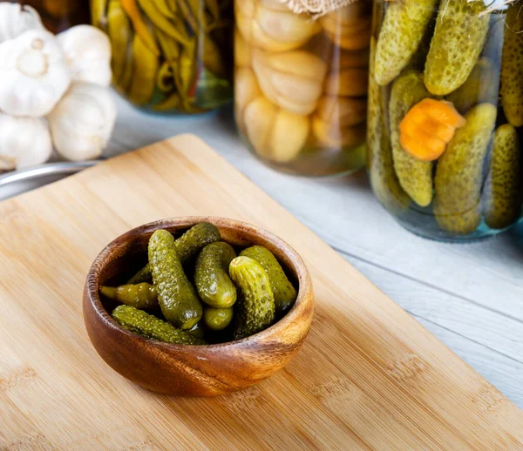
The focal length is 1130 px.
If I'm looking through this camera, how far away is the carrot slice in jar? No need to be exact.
Depth: 668 millimetres.
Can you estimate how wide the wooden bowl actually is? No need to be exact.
Around 115 millimetres across.
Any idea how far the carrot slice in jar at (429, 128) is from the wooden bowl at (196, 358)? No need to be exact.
The distance is about 210 millimetres.
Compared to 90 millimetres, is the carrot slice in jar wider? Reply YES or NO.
NO
